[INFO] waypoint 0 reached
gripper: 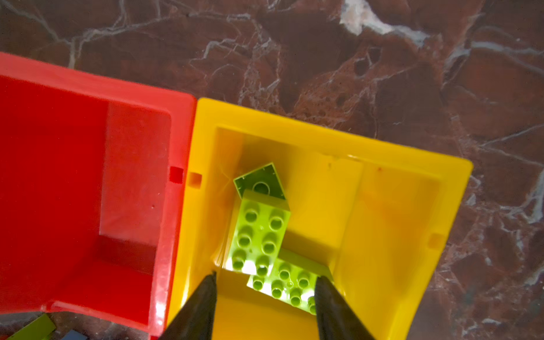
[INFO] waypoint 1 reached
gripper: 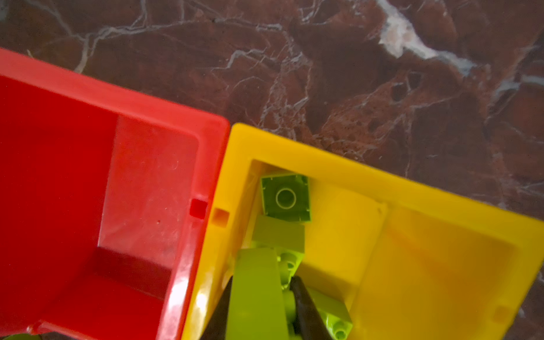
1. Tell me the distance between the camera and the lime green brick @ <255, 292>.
7.2 centimeters
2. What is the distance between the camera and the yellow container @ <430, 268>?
10.4 centimeters
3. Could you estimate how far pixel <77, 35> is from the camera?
14.9 centimeters
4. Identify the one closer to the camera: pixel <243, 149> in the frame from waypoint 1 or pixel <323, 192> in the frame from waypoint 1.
Pixel <243, 149> in the frame from waypoint 1
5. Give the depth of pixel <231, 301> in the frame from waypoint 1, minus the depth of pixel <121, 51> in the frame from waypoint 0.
-9.1 centimeters
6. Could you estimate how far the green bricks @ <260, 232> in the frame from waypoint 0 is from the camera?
13.3 centimeters
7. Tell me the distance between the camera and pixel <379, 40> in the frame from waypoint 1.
13.9 centimeters
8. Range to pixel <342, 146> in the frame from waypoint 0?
8.7 centimeters
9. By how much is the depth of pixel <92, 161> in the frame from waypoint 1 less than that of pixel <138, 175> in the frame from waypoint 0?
2.9 centimeters
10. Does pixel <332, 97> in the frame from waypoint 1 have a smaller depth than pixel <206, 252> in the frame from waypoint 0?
No
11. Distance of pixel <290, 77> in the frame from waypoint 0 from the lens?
15.7 centimeters
